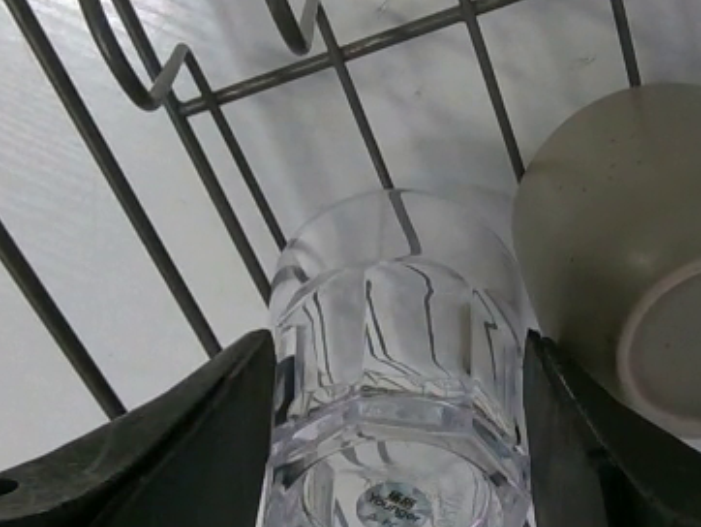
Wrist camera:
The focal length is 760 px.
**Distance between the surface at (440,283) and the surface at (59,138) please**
Straight line: 11.7 centimetres.

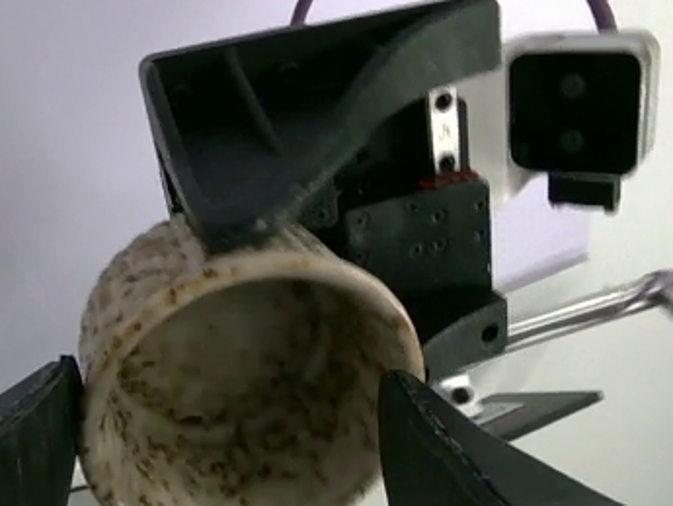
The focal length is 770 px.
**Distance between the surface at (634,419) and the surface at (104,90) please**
Straight line: 88.6 centimetres.

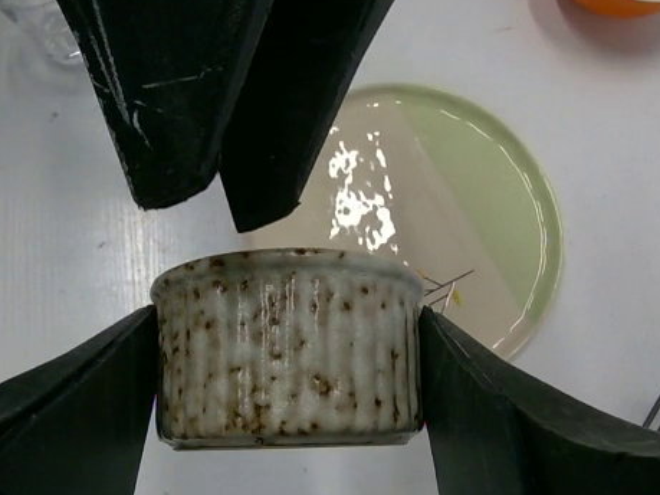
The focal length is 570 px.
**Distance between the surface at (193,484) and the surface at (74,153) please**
Straight line: 23.5 centimetres.

